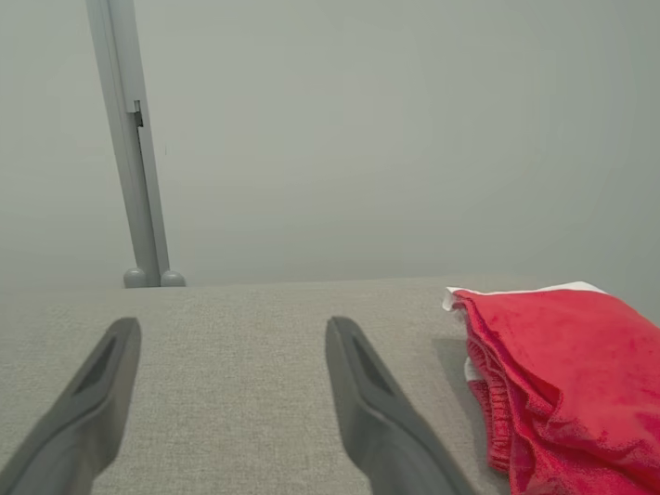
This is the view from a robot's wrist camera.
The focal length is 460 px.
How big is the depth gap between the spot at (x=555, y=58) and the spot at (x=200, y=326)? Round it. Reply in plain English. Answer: 31 cm behind.
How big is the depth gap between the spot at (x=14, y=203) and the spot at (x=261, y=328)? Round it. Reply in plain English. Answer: 28 cm behind.
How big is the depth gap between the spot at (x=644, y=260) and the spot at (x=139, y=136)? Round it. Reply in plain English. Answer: 17 cm behind.
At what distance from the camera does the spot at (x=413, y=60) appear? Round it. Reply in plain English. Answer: It's about 64 cm away.
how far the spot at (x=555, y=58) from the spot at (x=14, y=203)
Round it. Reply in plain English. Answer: Estimated: 78 cm.
